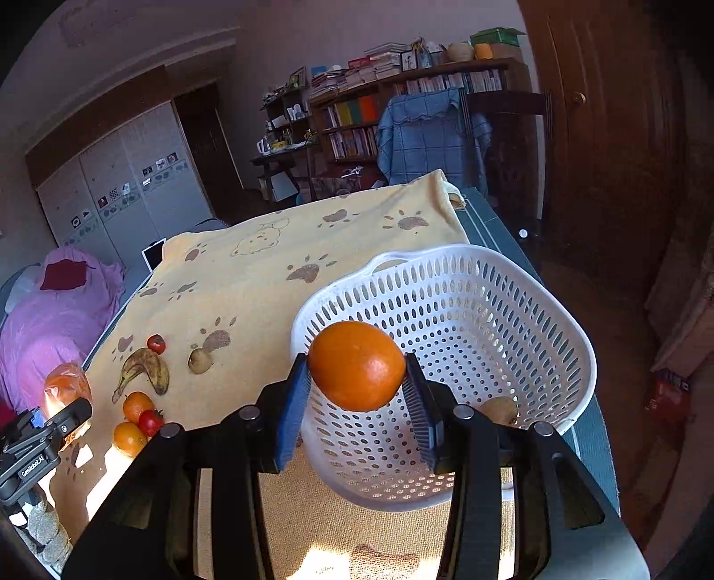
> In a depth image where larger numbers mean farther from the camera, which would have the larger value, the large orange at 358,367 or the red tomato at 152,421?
the red tomato
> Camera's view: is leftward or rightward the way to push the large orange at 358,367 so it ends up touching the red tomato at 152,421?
leftward
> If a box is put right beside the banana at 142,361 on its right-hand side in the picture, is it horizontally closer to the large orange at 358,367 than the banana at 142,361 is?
yes
